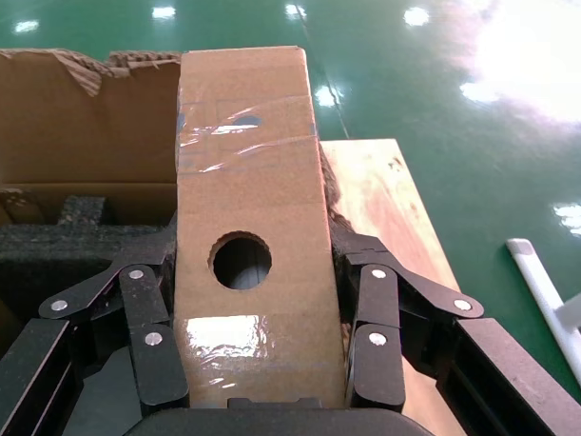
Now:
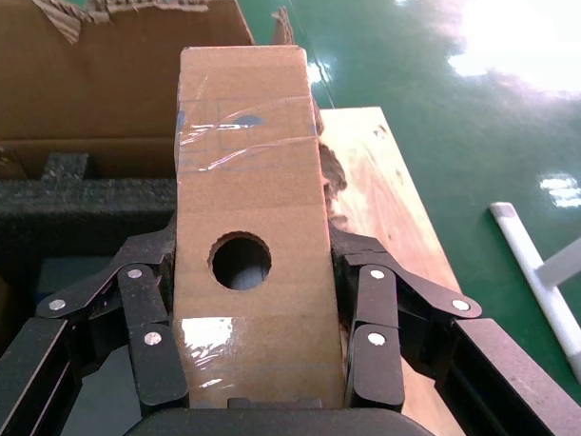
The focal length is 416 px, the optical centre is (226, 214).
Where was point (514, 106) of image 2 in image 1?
[531, 139]
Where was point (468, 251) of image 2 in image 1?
[484, 288]
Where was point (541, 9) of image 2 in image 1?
[557, 44]
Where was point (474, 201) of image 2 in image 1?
[491, 237]
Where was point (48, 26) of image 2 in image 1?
[71, 80]
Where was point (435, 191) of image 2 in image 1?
[449, 225]
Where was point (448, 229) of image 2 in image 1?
[463, 265]
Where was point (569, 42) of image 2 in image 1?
out of view
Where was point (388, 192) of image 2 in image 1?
[402, 226]
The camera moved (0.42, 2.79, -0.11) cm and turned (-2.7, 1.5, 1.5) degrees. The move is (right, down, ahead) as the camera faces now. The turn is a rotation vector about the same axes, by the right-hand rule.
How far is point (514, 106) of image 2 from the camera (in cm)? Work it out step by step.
In image 1: (531, 139)
Lens distortion: small
With the camera's turn undone = (531, 139) rotated by (2.7, -1.5, -1.5) degrees = (515, 112)
Disparity in y = 112 - 106 = 6 px, too small to triangulate
Depth by eye ~ 157.5 cm
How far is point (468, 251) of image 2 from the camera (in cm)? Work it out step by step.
In image 1: (484, 288)
Lens distortion: small
With the camera's turn undone = (484, 288) rotated by (2.7, -1.5, -1.5) degrees = (469, 260)
Disparity in y = 260 - 251 = 9 px, too small to triangulate
Depth by eye ~ 123.0 cm
